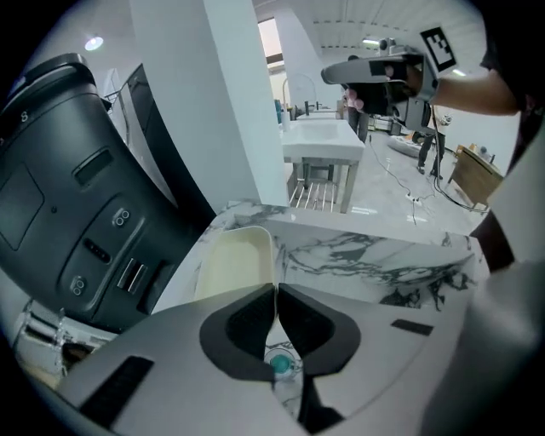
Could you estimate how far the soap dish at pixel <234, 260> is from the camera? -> The depth of the soap dish at pixel <234, 260> is 14.1 centimetres.
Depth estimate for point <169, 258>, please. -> Point <169, 258> is at a depth of 38.1 centimetres.
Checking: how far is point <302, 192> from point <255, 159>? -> Point <302, 192> and point <255, 159> are 89.1 centimetres apart.
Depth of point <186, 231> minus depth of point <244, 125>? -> Along the optical axis, point <186, 231> is offset behind point <244, 125> by 25.0 centimetres.
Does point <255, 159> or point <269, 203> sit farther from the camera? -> Of point <255, 159> and point <269, 203>, the more distant from the viewpoint is point <269, 203>.
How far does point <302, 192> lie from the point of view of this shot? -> The depth of point <302, 192> is 111.0 centimetres.
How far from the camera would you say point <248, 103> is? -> The camera is separated from point <248, 103> by 20.6 centimetres.
